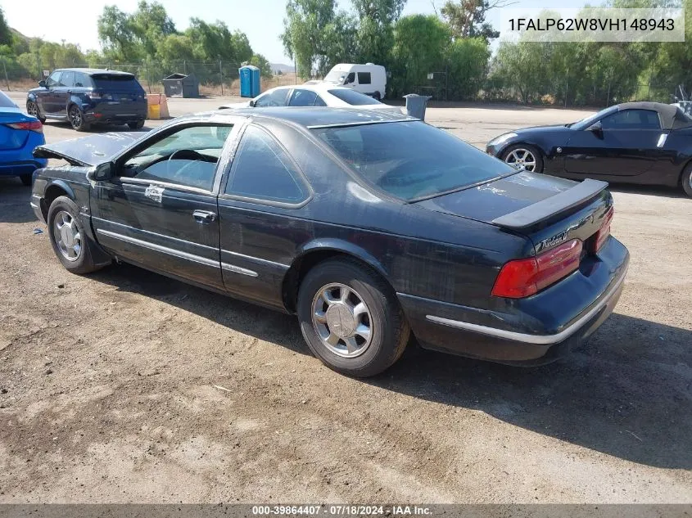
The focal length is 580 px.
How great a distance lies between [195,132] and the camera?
434 centimetres

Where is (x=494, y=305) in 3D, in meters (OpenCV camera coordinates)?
(0.74, 0.23, 2.89)

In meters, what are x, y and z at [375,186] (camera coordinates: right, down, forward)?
(0.17, -0.41, 3.32)

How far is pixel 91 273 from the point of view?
17.5ft

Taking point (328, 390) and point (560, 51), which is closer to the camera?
point (328, 390)

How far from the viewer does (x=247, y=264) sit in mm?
3768

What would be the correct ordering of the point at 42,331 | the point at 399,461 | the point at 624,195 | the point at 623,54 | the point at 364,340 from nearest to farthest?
the point at 399,461 < the point at 364,340 < the point at 42,331 < the point at 624,195 < the point at 623,54

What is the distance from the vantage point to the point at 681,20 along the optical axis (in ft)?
124

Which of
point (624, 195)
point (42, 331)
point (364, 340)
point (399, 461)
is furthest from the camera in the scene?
point (624, 195)

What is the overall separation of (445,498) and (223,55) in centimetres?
6600

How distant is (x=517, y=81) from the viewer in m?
42.7

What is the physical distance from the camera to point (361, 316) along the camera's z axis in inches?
133

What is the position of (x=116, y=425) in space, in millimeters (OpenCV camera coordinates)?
(-1228, 890, 3111)

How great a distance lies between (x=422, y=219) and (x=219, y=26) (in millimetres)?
66010

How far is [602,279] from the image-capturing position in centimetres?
333

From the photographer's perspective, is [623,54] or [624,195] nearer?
[624,195]

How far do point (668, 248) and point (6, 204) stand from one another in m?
8.34

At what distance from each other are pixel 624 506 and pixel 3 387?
339 cm

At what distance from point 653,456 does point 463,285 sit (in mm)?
1227

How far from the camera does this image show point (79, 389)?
345 centimetres

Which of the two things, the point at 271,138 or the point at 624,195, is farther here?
the point at 624,195

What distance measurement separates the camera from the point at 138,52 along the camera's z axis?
212ft

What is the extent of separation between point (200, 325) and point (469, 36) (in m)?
70.1
